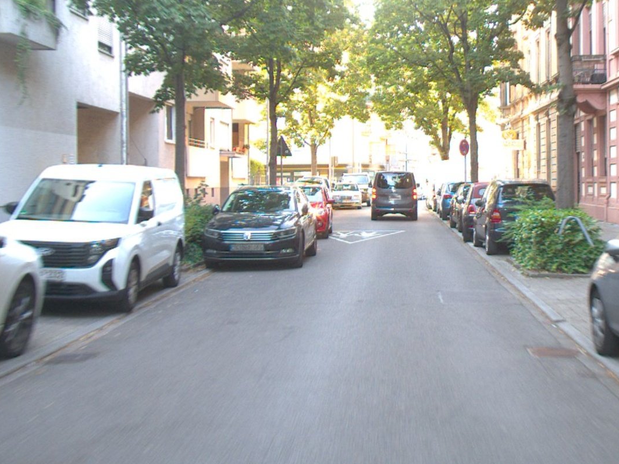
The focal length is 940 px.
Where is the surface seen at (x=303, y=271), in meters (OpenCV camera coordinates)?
(-0.09, 0.69, 17.35)

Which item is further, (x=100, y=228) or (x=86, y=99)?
(x=86, y=99)

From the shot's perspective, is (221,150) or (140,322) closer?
(140,322)

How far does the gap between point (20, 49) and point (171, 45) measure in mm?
3536

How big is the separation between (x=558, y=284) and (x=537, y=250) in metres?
1.47

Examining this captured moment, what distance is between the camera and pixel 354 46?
51.4 meters

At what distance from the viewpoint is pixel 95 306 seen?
42.5ft

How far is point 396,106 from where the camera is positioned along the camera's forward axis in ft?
172

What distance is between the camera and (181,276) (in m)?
15.1

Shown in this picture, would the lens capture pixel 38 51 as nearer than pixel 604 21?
Yes

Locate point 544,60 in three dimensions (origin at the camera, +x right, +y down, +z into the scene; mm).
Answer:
(10399, -7227, 40564)

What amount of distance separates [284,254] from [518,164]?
119 feet

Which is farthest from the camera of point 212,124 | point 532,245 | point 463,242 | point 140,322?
point 212,124

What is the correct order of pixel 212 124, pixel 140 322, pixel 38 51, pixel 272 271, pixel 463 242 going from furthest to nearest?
pixel 212 124 → pixel 463 242 → pixel 38 51 → pixel 272 271 → pixel 140 322

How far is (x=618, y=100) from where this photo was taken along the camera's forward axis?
27.0 meters

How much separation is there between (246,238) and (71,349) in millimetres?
7229

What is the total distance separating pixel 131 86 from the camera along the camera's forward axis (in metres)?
29.7

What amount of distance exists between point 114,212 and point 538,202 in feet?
27.0

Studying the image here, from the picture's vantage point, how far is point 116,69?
28.1 metres

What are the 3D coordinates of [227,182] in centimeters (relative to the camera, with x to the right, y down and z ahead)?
(-401, -236, 4720)

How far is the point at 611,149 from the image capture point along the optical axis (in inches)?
1106

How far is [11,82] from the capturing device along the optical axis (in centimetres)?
2072

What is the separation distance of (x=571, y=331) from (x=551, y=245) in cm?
559
